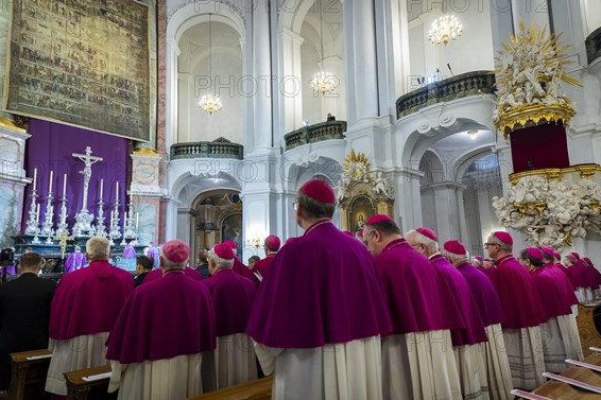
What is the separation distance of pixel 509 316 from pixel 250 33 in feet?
54.7

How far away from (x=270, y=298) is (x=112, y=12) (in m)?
17.6

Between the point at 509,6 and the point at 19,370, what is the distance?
40.0 ft

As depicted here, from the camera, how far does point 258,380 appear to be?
304 cm

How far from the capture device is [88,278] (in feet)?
12.2

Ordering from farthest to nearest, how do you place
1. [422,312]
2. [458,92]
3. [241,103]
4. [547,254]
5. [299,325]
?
1. [241,103]
2. [458,92]
3. [547,254]
4. [422,312]
5. [299,325]

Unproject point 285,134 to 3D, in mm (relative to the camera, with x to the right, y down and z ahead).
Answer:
(-612, -2609, 16860)

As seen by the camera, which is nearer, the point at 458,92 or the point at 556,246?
the point at 556,246

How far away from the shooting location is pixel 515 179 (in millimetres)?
8946

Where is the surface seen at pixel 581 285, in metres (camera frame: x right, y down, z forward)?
(5.00, 1.53, 7.60)

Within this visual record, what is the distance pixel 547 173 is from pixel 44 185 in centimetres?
1430

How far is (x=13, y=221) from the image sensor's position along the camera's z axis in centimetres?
1271

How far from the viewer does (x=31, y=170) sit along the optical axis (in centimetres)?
1367

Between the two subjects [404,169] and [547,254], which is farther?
[404,169]

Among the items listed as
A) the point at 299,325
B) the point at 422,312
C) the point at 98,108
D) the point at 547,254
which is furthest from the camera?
the point at 98,108

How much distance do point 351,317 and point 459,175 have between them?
15.6 m

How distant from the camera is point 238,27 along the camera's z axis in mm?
18840

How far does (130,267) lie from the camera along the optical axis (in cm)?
1301

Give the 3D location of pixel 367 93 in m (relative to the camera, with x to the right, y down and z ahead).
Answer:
(2.15, -3.38, 13.57)

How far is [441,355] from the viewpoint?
266cm

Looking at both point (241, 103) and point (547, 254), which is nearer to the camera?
point (547, 254)

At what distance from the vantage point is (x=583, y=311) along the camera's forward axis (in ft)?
20.5

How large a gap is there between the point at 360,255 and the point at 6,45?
1536 centimetres
